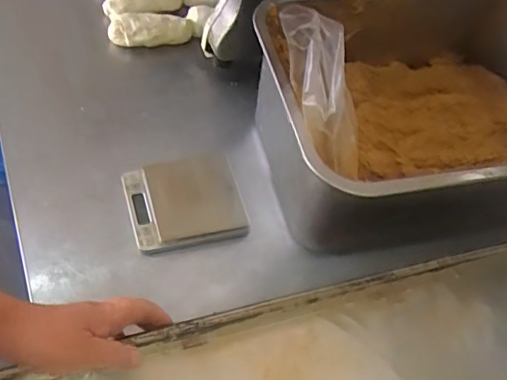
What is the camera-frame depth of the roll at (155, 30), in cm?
70.6
